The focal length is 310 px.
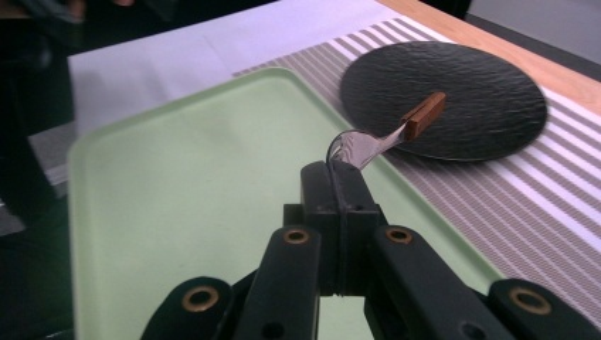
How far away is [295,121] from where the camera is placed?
34.2 centimetres

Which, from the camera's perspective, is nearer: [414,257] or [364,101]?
[414,257]

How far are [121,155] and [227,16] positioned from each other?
32.8 cm

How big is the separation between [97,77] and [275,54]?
25.5 cm

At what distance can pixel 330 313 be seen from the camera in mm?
211

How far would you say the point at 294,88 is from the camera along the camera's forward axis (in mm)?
382

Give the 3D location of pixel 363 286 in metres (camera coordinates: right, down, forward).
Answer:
(0.017, 0.031, 0.081)

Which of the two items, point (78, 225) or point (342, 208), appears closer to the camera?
point (342, 208)

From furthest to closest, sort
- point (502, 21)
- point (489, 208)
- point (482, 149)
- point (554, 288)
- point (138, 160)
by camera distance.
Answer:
point (502, 21), point (138, 160), point (482, 149), point (489, 208), point (554, 288)

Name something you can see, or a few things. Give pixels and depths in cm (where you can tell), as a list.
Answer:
- fork (373, 142)
- plate (489, 91): 33.8 cm

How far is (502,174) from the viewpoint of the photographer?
27.9cm

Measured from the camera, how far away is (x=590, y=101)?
1.167 feet

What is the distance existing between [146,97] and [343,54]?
269 mm

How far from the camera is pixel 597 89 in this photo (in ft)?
1.214

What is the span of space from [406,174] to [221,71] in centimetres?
28.5

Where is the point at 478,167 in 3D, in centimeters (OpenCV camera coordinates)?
(16.7, -0.2, 28.6)

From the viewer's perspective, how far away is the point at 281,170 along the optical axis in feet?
0.975

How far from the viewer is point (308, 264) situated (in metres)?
0.063
